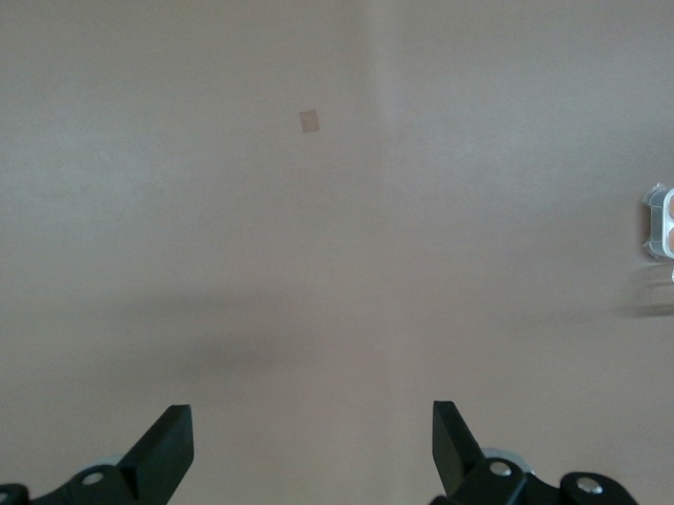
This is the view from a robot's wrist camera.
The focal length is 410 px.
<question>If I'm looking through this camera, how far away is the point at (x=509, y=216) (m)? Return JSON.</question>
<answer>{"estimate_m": 0.582}</answer>
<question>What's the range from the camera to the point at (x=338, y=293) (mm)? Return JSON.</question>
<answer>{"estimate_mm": 598}</answer>
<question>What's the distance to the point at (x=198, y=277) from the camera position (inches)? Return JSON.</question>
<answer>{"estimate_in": 23.5}</answer>
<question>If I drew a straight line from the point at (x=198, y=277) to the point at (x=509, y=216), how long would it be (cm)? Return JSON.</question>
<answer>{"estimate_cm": 45.8}</answer>
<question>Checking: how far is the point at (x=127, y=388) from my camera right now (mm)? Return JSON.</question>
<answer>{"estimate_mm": 620}</answer>
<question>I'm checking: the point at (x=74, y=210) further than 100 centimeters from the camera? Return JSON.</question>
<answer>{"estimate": false}</answer>
